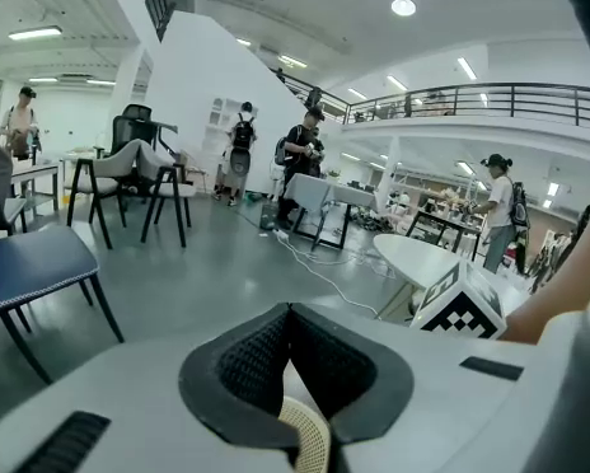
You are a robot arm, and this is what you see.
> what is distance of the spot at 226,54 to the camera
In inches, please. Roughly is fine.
111 in
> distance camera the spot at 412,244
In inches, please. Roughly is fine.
25 in
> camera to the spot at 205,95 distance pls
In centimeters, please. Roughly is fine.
301 cm
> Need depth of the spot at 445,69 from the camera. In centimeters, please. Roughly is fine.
410 cm
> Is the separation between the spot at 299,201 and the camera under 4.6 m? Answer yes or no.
yes
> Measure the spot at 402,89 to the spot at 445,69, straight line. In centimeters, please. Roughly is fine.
228 cm
